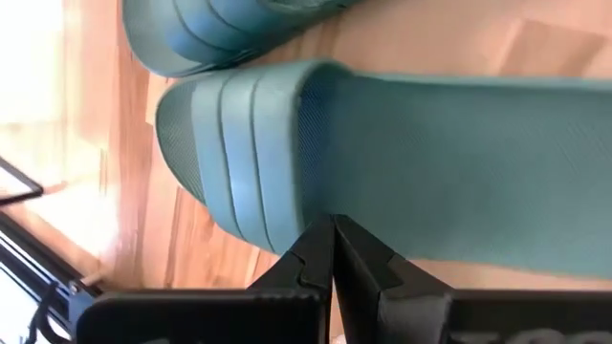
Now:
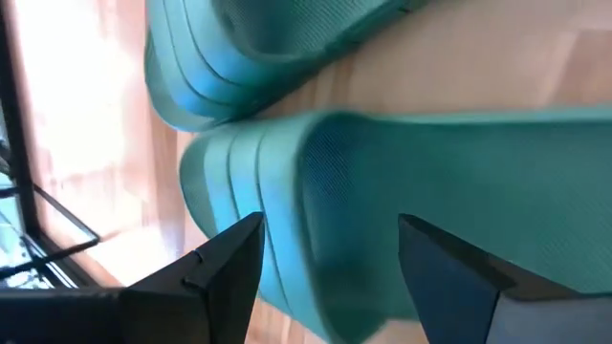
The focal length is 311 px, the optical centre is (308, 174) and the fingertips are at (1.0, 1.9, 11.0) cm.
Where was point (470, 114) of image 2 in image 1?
[436, 76]
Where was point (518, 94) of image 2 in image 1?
[475, 64]
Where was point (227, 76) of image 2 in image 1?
[227, 18]
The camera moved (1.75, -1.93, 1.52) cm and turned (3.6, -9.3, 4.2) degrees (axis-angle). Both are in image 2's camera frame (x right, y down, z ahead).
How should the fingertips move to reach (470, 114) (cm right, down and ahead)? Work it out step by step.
Same point in image 1: (436, 76)
Lens distortion: small
With the camera's turn undone = (436, 76) rotated by (-3.6, 9.3, -4.2) degrees = (489, 78)
Parallax in y = 78 - 114 = -36 px
Pixels from centre = 78 - 174 = -96 px
Depth = (focal length * move down - pixels from centre * move ahead) / parallax = (311 * (-1.93) - (-96) * 1.52) / (-36) = (-600.23 - (-145.92)) / (-36) = -454.31 / (-36) = 12.6 cm
Right of the camera ≈ 6.7 cm
Down from the camera ≈ -2.5 cm
Offset = (right, down, depth) - fingertips = (6.7, -2.5, 12.6) - (1.0, 1.9, 11.0) = (5.7, -4.4, 1.6) cm
Would the fingertips close on that exact spot? no
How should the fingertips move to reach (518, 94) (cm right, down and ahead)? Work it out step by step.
Same point in image 1: (475, 64)
Lens distortion: small
With the camera's turn undone = (475, 64) rotated by (-3.6, 9.3, -4.2) degrees = (533, 60)
Parallax in y = 60 - 94 = -34 px
Pixels from centre = 60 - 174 = -114 px
Depth = (focal length * move down - pixels from centre * move ahead) / parallax = (311 * (-1.93) - (-114) * 1.52) / (-34) = (-600.23 - (-173.28)) / (-34) = -426.95 / (-34) = 12.6 cm
Right of the camera ≈ 8.7 cm
Down from the camera ≈ -3.3 cm
Offset = (right, down, depth) - fingertips = (8.7, -3.3, 12.6) - (1.0, 1.9, 11.0) = (7.7, -5.2, 1.6) cm
Would the fingertips close on that exact spot? no
